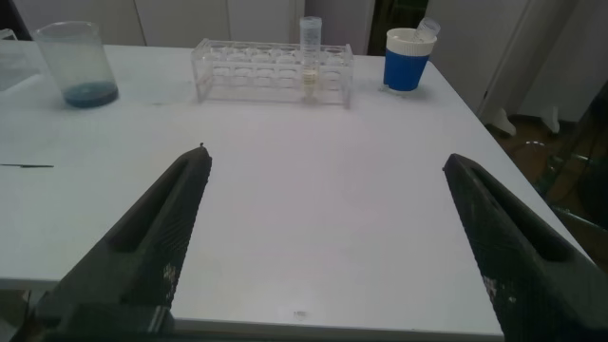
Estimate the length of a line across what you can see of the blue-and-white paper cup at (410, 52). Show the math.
Real span ~ 9.9 cm
Edges: (408, 90), (412, 28)
Span in the image = sqrt((412 - 408)**2 + (90 - 28)**2) = 62 px
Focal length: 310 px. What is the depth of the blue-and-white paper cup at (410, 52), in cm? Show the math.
Depth = focal length * real span / span in the image = 310 * 9.9 / 62 = 49.5 cm
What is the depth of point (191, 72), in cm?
56.7
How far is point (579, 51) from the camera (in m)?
1.550
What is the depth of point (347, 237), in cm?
28.8
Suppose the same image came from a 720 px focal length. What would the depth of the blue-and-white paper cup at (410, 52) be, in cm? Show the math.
Depth = focal length * real span / span in the image = 720 * 9.9 / 62 = 115.0 cm
